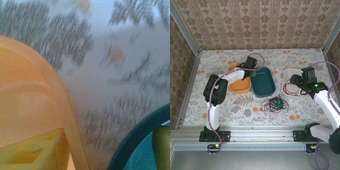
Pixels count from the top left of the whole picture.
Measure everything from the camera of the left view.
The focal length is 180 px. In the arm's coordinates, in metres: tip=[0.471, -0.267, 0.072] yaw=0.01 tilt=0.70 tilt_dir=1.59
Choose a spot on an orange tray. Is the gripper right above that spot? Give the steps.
Orange tray: pixel (0, 93)
Spot straight below the gripper: (111, 129)
Offset right in the image ~ -0.094 m
Offset up in the image ~ 0.030 m
Image right, in the arm's axes = (cos(yaw), sin(yaw)) = (cos(0.01), sin(0.01)) = (1.000, 0.010)
Image up, in the arm's axes = (-sin(yaw), cos(yaw)) = (-0.010, 1.000)
Move = offset right * image right + offset up * image up = -0.094 * (1.000, 0.010) + 0.030 * (-0.010, 1.000) = (-0.094, 0.029) m
Target = tip + move = (0.471, -0.267) + (-0.094, 0.029) = (0.377, -0.238) m
Distance to move = sqrt((-0.094)**2 + 0.029**2) = 0.098 m
Lined up (within 0.02 m)? 0.098 >= 0.02, so no
